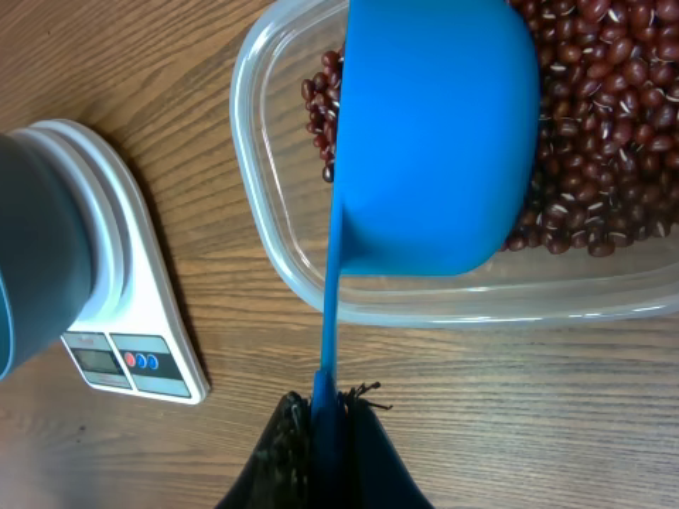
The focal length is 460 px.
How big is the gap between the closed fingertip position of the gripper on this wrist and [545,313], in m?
0.077

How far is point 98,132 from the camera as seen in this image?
32.3cm

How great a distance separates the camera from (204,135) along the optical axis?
0.274 meters

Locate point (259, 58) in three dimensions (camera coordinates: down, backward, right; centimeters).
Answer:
(-6.7, -15.7, -2.7)

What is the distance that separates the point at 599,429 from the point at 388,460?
0.188 m

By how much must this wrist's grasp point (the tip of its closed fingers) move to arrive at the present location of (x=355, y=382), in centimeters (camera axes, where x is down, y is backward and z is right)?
(4.2, -17.9, 1.0)

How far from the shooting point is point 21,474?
0.618m

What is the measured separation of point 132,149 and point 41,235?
0.086 metres

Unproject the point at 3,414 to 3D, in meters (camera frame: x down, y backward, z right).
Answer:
(0.208, -0.588, -0.435)

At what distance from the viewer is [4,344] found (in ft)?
1.067

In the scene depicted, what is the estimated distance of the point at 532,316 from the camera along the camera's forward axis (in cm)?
13.9

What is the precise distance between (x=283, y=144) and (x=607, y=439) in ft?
0.638

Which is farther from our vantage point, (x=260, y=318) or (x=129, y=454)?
(x=129, y=454)

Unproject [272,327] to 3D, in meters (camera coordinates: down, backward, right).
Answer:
(0.047, -0.294, -0.043)

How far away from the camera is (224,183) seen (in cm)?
27.8

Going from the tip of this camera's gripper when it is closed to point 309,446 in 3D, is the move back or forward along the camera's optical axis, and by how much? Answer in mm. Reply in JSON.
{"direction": "back", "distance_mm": 22}

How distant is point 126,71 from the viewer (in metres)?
0.292

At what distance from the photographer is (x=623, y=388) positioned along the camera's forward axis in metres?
0.199

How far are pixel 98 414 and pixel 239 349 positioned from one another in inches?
9.32

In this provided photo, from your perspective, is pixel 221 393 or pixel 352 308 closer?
pixel 352 308

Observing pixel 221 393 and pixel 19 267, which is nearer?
pixel 19 267

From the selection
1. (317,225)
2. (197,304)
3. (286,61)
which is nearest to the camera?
(286,61)

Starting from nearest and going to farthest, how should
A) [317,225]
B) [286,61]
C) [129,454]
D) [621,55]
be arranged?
1. [621,55]
2. [286,61]
3. [317,225]
4. [129,454]

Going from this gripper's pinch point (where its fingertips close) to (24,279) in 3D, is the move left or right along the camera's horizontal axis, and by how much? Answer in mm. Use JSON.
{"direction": "left", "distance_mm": 170}

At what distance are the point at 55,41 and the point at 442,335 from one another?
1.069ft

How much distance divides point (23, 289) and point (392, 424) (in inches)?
8.61

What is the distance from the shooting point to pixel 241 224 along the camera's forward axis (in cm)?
28.1
